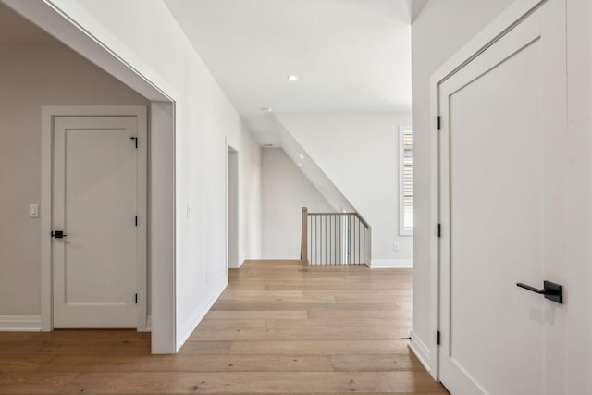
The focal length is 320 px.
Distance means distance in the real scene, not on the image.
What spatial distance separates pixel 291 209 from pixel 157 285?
23.5 feet

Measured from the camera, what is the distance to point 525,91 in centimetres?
139

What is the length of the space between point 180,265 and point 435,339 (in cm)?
206

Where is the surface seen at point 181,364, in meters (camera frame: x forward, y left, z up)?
(2.38, 0.86, -1.27)

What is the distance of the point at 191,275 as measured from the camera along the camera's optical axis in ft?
9.92

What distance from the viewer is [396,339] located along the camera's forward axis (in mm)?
2797

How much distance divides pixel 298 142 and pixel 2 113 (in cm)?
387

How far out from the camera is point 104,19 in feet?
5.42

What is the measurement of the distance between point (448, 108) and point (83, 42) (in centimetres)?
214

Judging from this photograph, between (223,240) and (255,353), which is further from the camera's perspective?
(223,240)

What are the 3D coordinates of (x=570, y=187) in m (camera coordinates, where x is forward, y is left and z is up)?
(1.16, -1.00, 0.04)

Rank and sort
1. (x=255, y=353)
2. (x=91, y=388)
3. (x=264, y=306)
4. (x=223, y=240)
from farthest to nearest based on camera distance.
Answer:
1. (x=223, y=240)
2. (x=264, y=306)
3. (x=255, y=353)
4. (x=91, y=388)

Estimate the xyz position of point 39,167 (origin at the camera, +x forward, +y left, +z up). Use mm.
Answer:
(3002, 2443, 282)

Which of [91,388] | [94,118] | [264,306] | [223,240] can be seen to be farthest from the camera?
[223,240]

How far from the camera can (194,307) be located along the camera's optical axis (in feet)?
10.1

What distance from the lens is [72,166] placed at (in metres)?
3.00

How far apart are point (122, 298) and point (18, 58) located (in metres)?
2.48

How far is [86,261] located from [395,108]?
478 cm

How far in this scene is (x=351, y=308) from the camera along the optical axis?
141 inches

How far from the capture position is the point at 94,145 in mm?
3016

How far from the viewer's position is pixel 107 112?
299 centimetres

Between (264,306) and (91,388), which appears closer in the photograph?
(91,388)

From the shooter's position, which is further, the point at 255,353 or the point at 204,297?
the point at 204,297
